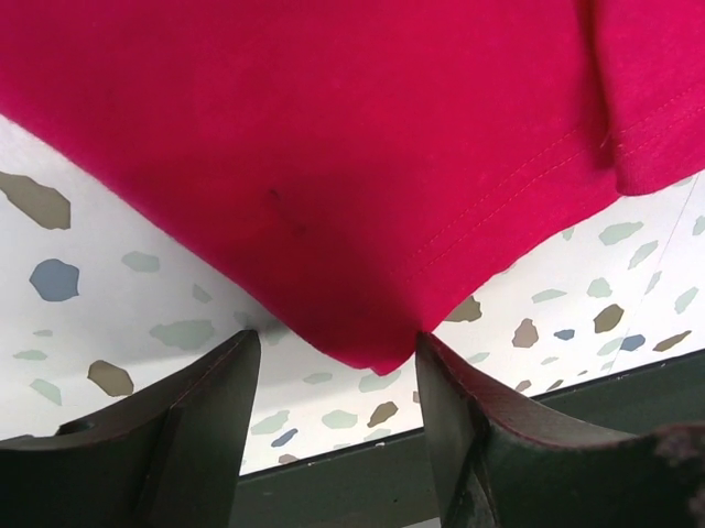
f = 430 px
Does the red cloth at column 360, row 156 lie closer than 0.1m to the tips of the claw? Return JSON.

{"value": true}

